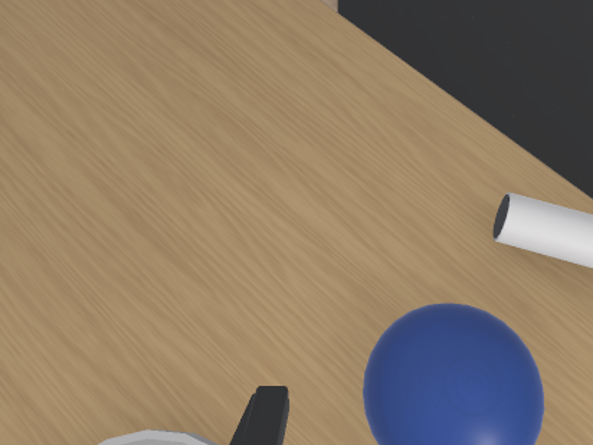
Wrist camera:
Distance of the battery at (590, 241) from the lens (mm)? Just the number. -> 180
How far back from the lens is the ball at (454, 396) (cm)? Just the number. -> 13.0
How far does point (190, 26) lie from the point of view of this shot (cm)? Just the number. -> 25.8
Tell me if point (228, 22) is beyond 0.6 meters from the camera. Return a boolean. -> False
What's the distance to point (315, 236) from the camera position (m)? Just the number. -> 0.210
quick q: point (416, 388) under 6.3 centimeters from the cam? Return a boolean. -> False
